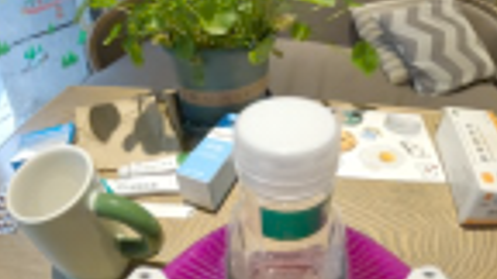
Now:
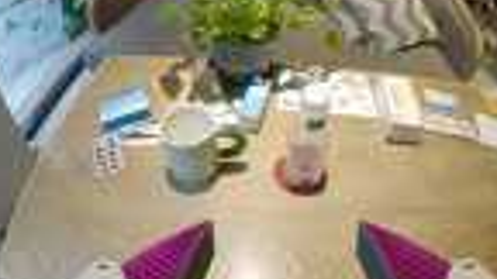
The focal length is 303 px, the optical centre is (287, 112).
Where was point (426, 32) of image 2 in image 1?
[482, 68]
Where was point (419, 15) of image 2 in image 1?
[473, 47]
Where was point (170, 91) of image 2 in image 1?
[99, 130]
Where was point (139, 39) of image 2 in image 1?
[135, 77]
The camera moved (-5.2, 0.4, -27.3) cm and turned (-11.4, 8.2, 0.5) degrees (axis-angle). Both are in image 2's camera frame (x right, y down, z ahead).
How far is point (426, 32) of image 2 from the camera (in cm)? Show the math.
Same point in image 1: (482, 68)
Lens distortion: too large to triangulate
Estimated depth ≈ 129.2 cm
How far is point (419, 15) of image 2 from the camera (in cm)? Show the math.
Same point in image 1: (473, 47)
Lens distortion: too large to triangulate
Estimated depth ≈ 127.8 cm
